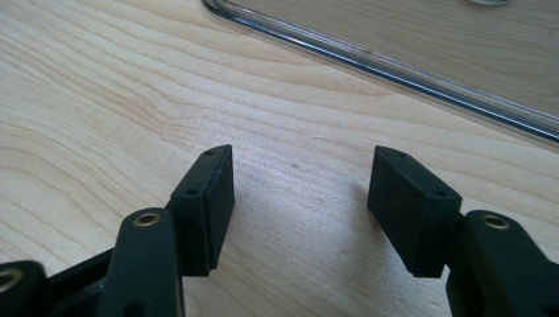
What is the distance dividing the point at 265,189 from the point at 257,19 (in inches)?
4.01

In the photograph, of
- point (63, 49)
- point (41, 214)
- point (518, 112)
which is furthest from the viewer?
point (63, 49)

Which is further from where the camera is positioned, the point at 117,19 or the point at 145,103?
the point at 117,19

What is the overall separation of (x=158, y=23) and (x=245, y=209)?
0.121 m

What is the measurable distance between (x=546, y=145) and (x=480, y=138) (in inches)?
1.05

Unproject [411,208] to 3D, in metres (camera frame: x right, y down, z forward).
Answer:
(0.033, 0.012, 0.071)

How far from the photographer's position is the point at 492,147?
4.69 inches

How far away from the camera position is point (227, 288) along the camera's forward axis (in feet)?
0.303

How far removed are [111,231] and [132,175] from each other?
0.074 feet

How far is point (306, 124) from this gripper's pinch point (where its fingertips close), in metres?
0.025

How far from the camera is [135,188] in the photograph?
0.110 m

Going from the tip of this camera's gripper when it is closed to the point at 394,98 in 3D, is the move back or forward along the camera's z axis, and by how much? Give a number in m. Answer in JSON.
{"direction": "forward", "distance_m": 0.020}

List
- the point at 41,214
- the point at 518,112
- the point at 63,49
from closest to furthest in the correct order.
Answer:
the point at 41,214 < the point at 518,112 < the point at 63,49

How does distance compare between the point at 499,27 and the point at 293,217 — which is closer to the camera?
the point at 293,217

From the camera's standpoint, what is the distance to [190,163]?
0.377 feet

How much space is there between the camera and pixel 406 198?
0.241ft

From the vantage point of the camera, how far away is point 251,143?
12.0 centimetres

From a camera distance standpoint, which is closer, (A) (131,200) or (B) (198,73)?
(A) (131,200)

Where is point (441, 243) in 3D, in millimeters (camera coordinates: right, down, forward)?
(39, 20, 68)

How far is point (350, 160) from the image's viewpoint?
116mm

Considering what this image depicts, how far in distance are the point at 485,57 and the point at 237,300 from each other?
16.3 cm

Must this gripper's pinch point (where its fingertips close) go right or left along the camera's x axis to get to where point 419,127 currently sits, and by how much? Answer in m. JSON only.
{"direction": "right", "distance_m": 0.052}

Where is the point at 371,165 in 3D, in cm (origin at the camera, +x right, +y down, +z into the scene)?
(3.7, 0.3, 11.5)

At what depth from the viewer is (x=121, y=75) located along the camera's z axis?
0.139 meters

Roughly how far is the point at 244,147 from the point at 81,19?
0.425ft

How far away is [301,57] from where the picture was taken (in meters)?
0.145

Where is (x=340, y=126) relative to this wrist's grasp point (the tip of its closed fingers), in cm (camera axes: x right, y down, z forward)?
(1.8, -2.0, 1.2)
